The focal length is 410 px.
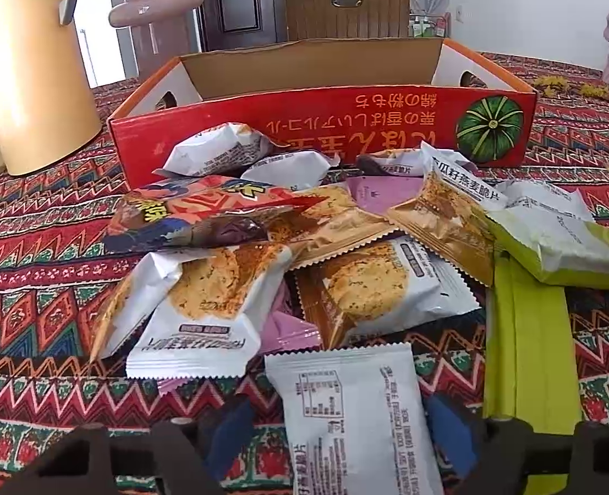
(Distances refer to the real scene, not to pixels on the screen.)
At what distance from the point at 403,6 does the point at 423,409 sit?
1318 millimetres

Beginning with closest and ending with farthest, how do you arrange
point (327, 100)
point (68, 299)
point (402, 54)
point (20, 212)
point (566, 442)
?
point (566, 442)
point (68, 299)
point (327, 100)
point (20, 212)
point (402, 54)

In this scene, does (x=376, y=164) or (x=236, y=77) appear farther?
(x=236, y=77)

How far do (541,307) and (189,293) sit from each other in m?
0.159

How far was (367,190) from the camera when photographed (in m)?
0.255

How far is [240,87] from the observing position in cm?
48.3

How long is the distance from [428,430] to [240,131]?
0.624ft

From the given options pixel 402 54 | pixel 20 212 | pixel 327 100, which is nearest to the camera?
pixel 327 100

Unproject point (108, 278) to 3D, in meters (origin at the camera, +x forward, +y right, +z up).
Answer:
(0.243, -0.127, -0.016)

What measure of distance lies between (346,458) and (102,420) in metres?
0.114

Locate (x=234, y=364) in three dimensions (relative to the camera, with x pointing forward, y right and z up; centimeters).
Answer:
(13.2, -2.4, -3.9)

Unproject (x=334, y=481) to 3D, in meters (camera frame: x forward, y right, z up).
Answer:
(0.123, 0.009, -0.079)

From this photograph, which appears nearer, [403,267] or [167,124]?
[403,267]

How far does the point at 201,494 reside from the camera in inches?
2.44

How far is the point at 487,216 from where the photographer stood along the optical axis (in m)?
0.186

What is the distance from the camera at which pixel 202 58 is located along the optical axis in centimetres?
45.5

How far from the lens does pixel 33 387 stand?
17.9cm

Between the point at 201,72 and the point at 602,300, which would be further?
the point at 201,72

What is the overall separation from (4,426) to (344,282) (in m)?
0.195

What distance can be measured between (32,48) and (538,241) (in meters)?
0.502

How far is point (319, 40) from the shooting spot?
450 millimetres

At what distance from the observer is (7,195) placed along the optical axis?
38.0cm

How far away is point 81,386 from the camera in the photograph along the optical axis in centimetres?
17.7
